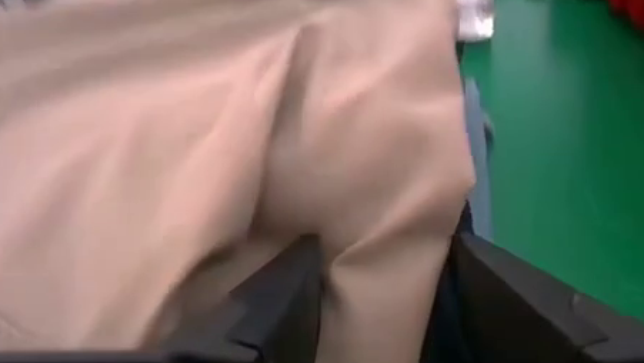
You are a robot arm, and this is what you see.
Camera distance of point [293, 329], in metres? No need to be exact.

0.07

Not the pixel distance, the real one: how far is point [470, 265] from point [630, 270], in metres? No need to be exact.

0.20

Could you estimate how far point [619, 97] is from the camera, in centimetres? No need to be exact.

34

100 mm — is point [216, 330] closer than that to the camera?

yes

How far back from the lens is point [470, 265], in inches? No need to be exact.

4

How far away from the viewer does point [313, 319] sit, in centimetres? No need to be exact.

9

